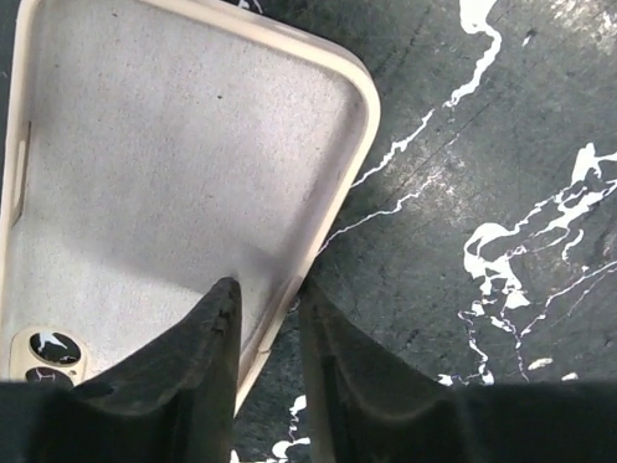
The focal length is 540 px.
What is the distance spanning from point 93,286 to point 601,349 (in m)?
0.151

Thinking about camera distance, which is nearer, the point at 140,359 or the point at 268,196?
the point at 140,359

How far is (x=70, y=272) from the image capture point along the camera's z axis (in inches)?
5.85

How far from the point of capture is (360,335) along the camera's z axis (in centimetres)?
10.2

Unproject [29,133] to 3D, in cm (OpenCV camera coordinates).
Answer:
(-6.8, -2.4, 12.6)

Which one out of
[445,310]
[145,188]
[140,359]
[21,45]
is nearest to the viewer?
[140,359]

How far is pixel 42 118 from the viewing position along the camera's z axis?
4.88 inches

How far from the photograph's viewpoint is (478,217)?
13.9 centimetres

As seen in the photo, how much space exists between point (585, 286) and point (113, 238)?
0.129m

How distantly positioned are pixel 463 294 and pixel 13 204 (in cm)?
12.4

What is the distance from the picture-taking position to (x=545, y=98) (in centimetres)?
12.2

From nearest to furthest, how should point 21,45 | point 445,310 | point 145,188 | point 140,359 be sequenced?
point 140,359 → point 21,45 → point 145,188 → point 445,310

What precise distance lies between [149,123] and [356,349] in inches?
2.80

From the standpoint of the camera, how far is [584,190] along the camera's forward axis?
0.442 ft

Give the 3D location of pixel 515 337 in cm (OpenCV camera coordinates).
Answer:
(6.1, 3.1, 16.2)

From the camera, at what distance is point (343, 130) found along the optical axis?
124 millimetres

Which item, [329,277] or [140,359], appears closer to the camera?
[140,359]

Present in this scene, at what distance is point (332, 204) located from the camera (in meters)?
0.132

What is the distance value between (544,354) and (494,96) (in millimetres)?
85

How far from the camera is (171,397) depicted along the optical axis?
0.068 meters

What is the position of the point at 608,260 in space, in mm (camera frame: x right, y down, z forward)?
(79, 8, 146)

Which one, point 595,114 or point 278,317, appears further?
point 278,317

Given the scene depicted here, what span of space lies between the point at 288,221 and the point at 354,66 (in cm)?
4.4
